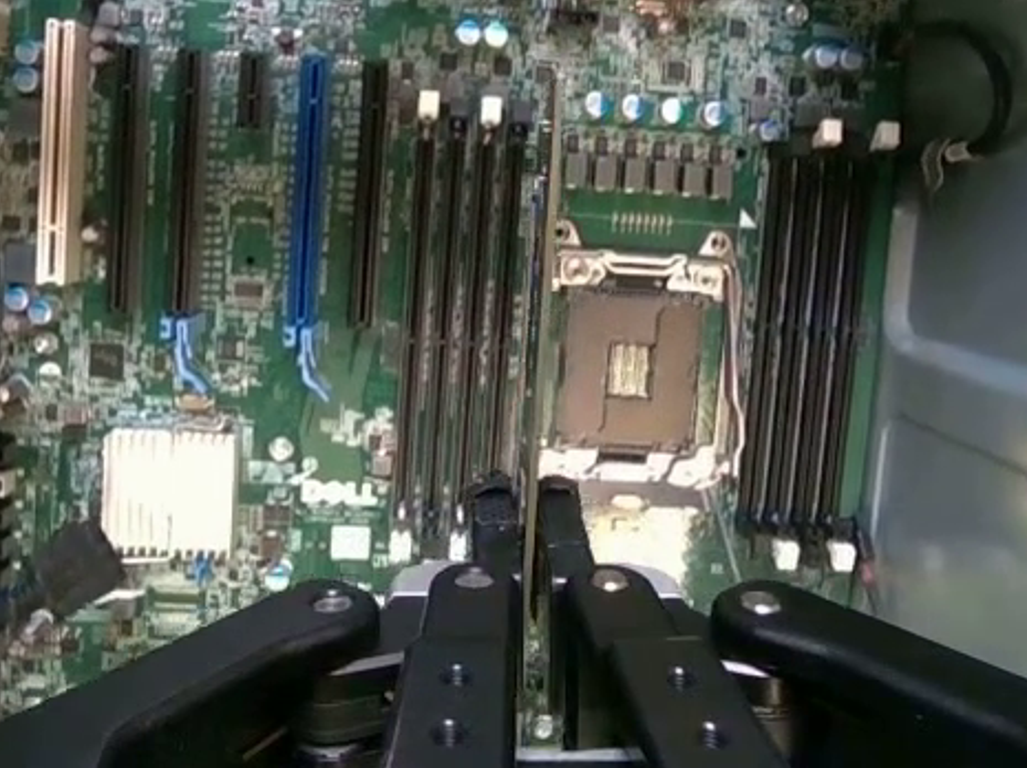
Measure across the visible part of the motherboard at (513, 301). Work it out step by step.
Actual span ≈ 30.7 cm
Edges: (0, 313), (879, 294)
Apparent span = √((879 - 0)² + (313 - 294)²) = 879 px
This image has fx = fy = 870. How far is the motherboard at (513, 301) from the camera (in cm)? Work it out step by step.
Distance = focal length · actual span / apparent span = 870 · 30.7 / 879 = 30.4 cm
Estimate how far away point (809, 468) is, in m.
0.312
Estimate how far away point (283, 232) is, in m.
0.300
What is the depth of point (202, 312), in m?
0.299
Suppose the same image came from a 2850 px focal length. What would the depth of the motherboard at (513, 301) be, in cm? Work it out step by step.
Distance = focal length · actual span / apparent span = 2850 · 30.7 / 879 = 99.5 cm
